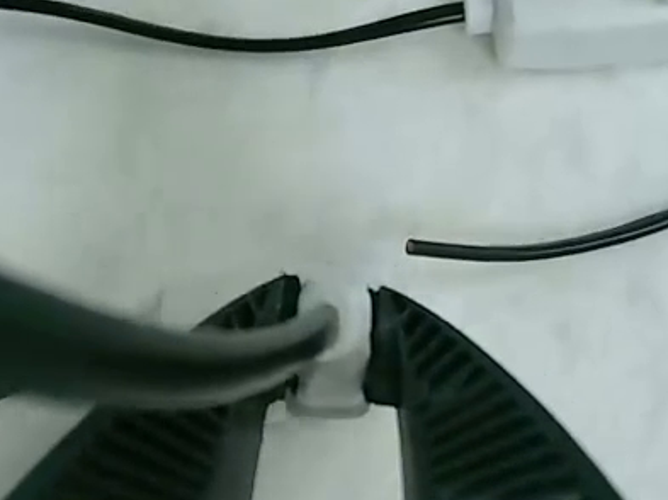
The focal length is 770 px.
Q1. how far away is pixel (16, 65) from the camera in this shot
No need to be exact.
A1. about 20cm

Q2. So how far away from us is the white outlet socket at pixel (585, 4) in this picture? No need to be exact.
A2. about 17cm

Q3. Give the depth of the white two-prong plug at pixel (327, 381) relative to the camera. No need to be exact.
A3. about 13cm

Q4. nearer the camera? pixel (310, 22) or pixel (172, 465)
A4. pixel (172, 465)

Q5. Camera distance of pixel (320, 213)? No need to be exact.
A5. about 18cm

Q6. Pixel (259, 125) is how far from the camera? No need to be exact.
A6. about 19cm

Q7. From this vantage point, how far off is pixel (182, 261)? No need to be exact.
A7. about 18cm

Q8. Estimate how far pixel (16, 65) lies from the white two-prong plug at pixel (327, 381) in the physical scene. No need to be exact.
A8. about 13cm

